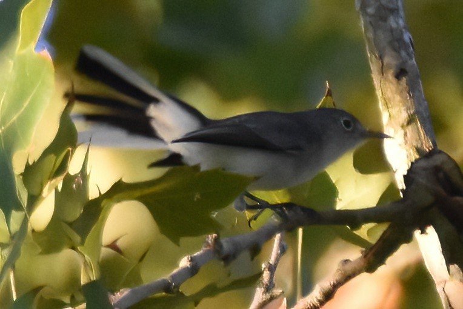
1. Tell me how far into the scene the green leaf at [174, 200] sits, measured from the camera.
roughly 31.3 cm
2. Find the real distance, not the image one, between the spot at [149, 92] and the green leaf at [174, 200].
roughly 12.4 cm
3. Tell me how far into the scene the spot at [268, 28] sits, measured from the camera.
roughly 43.6 cm
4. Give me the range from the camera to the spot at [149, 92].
roughly 42.8 cm
